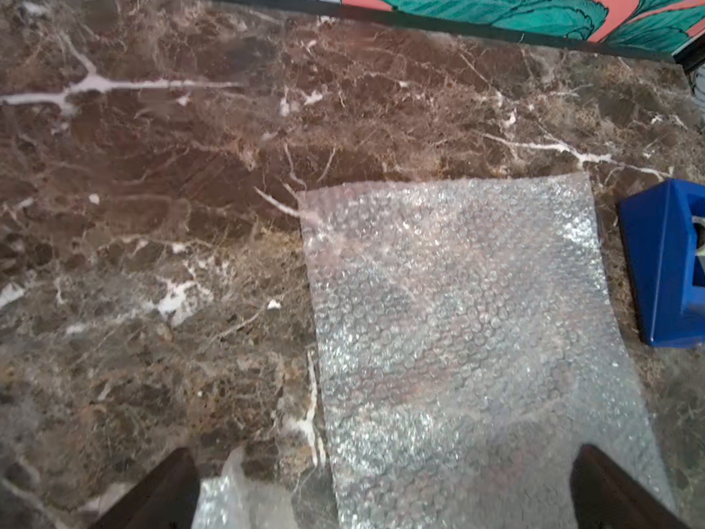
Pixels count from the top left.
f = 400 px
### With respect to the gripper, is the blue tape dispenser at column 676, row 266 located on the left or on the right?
right

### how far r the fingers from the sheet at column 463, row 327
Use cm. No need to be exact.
25 centimeters

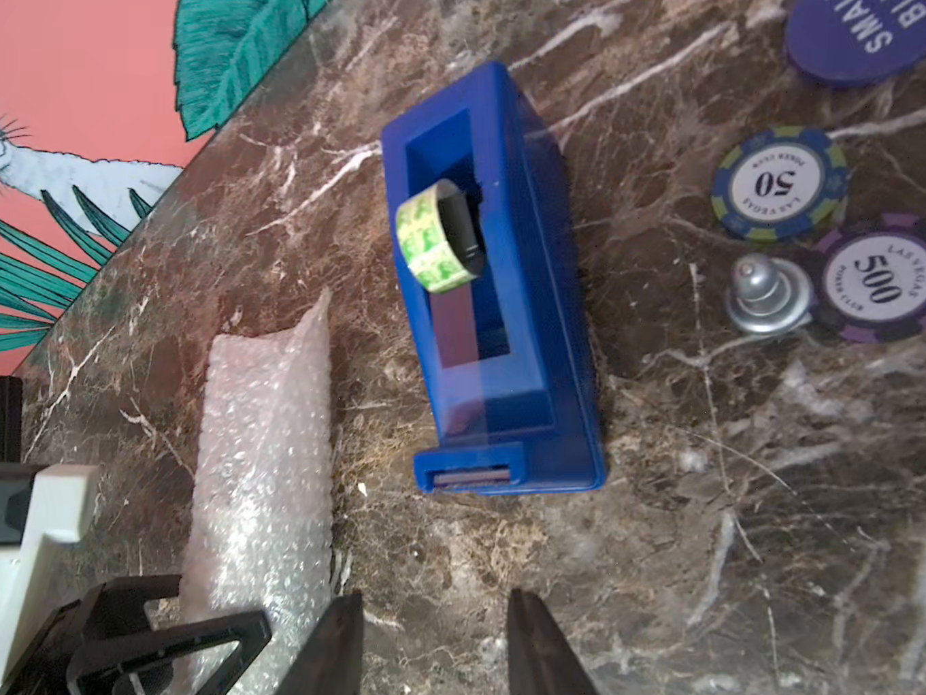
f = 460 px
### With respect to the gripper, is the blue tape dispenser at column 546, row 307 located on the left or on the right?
right

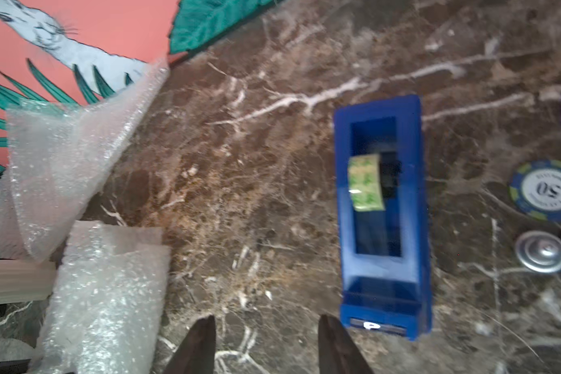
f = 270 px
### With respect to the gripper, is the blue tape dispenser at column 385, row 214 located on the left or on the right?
right

